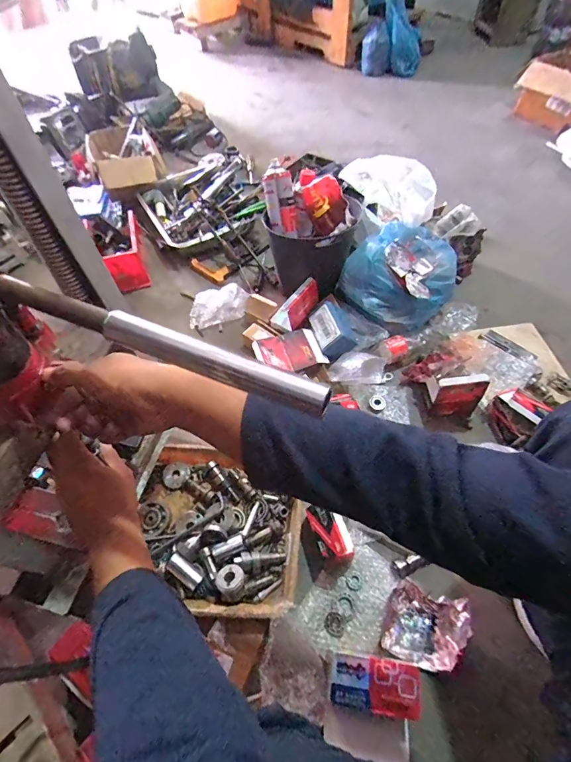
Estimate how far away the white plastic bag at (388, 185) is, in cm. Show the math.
Edges: (338, 177), (433, 177)
Physical size ≈ 26.4 cm
Size in pixels = 433 − 338 = 95 px
Focal length ≈ 370 px
Distance = focal length × physical size / size in pixels = 370 × 26.4 / 95 = 102.8 cm
